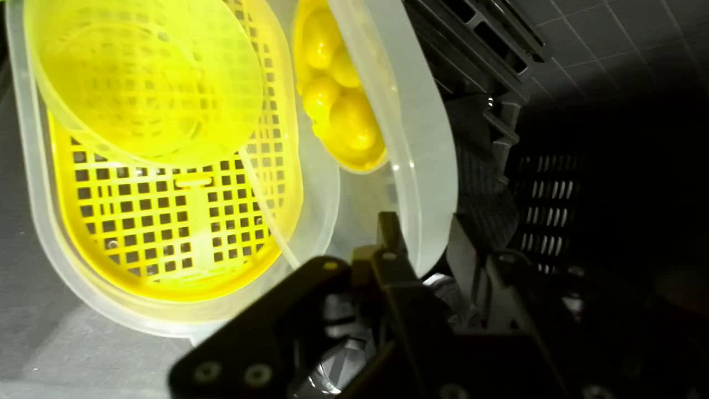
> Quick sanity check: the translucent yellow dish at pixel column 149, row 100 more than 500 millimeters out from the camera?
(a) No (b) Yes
(a)
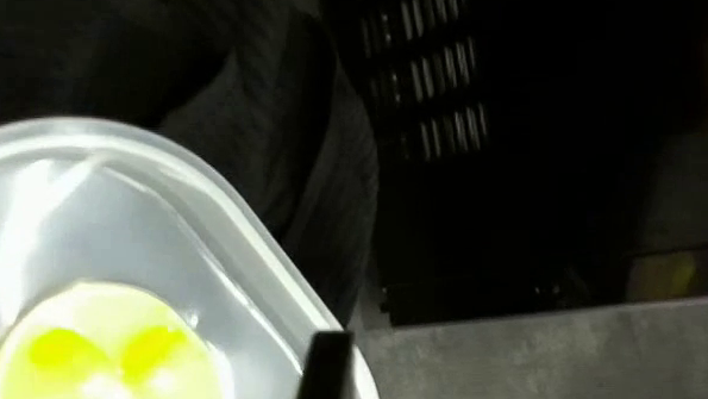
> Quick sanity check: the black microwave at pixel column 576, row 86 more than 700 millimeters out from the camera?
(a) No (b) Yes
(a)
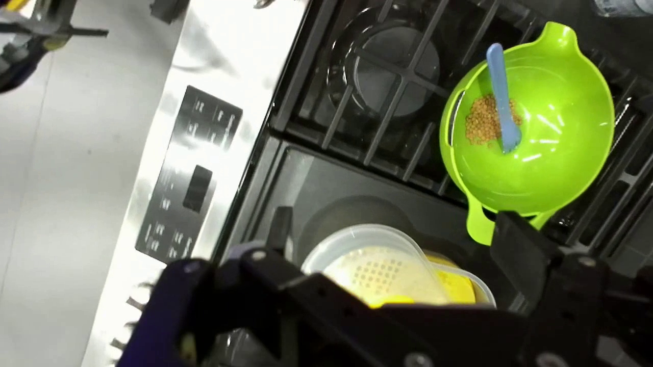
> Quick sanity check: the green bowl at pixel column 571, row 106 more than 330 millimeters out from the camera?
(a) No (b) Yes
(b)
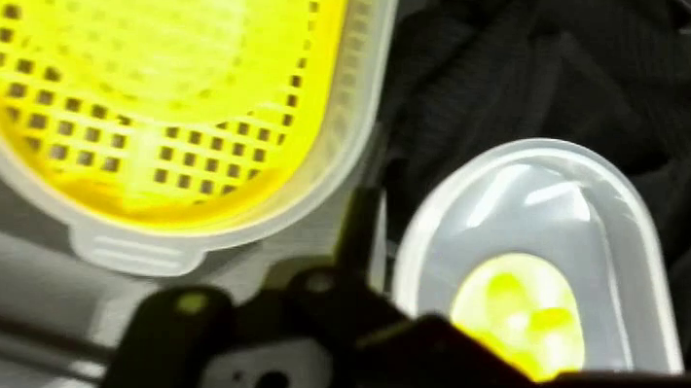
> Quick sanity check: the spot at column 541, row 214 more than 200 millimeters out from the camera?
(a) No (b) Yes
(b)
